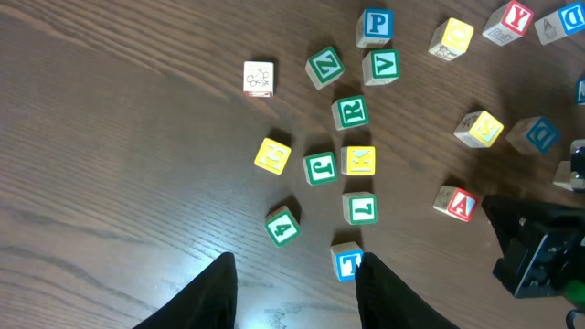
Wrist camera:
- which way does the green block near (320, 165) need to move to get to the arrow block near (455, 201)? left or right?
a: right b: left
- a
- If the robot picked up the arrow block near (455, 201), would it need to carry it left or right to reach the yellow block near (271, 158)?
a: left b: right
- a
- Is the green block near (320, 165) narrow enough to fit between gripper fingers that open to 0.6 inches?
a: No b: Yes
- a
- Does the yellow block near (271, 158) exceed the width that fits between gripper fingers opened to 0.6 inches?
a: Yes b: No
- a
